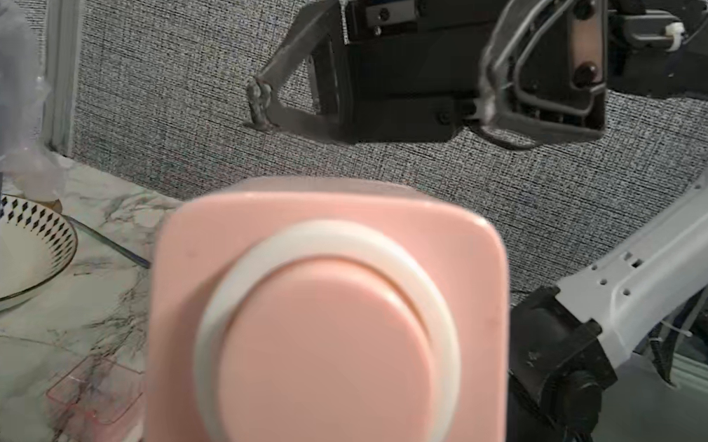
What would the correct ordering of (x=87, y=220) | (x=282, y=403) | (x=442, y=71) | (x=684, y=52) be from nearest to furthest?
(x=282, y=403) < (x=442, y=71) < (x=684, y=52) < (x=87, y=220)

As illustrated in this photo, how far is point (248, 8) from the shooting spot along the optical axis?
2.140ft

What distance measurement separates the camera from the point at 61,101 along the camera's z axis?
0.705 m

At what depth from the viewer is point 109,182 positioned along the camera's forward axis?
0.661 m

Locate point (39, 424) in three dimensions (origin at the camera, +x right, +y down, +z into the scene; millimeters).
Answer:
(-231, 139, 337)

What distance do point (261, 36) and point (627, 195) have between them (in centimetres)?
54.8

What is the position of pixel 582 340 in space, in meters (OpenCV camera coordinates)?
(0.175, 0.084, 0.398)

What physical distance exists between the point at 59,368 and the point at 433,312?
1.374 ft

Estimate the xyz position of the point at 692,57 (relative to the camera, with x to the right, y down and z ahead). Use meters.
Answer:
(0.210, -0.098, 0.308)

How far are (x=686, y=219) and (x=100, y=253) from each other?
1.874 feet

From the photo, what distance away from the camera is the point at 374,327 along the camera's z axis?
0.204 feet

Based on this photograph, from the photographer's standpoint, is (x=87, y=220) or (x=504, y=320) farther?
(x=87, y=220)

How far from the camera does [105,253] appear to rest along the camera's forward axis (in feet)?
1.720

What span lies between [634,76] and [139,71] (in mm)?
668

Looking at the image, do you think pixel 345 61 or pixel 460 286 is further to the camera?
pixel 345 61

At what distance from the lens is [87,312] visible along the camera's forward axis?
0.441m

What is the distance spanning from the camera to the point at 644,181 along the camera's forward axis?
0.665 meters

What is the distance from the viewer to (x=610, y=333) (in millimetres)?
402

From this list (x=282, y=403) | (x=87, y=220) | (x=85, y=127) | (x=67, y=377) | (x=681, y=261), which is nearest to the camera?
(x=282, y=403)

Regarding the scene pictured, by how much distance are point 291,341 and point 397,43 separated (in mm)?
177

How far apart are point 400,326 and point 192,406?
3.1 centimetres

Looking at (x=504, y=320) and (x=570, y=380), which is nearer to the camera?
(x=504, y=320)

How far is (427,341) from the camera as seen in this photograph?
6.5cm
